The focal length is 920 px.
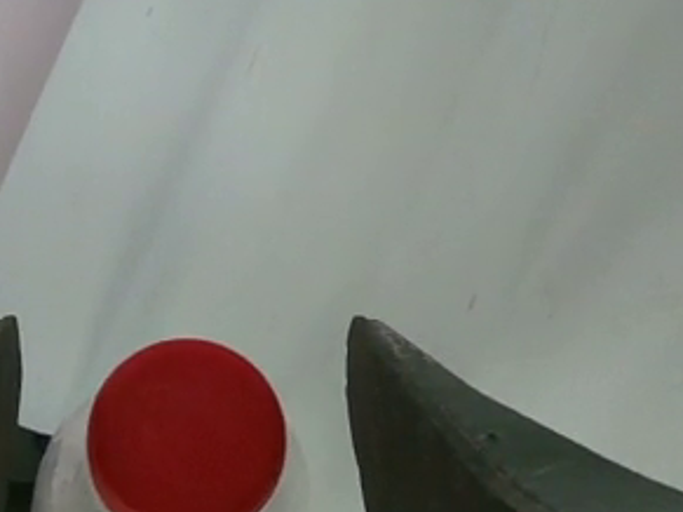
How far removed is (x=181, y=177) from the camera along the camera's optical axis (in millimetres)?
624

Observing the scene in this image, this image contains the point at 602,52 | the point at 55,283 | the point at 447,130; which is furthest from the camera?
the point at 55,283

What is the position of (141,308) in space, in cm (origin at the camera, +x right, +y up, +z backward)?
(-13.6, -3.6, -61.3)

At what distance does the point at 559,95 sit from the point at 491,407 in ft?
1.226

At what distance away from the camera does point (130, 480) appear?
142 millimetres

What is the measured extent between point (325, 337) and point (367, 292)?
3.5 cm

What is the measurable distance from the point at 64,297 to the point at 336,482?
295 mm

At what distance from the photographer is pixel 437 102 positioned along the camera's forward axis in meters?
0.504

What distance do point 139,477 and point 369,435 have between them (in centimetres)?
3.8

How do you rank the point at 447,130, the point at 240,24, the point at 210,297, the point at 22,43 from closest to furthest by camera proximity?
the point at 447,130 → the point at 210,297 → the point at 240,24 → the point at 22,43

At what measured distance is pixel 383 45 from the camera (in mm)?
540

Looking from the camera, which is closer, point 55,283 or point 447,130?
point 447,130

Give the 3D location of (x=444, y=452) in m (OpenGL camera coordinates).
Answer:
(0.010, -0.019, -0.095)

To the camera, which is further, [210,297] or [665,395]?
[210,297]

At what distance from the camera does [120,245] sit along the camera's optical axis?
647 millimetres

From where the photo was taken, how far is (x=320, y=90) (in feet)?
1.845

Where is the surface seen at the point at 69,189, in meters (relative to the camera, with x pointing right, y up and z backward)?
(-0.217, 0.053, -0.710)

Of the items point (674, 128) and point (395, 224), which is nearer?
point (674, 128)

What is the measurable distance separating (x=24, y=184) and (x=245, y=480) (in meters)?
0.667

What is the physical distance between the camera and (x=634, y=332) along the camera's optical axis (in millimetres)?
409

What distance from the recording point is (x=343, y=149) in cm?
53.7

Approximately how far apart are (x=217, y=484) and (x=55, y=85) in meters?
0.687

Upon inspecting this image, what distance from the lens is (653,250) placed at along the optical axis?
1.354ft
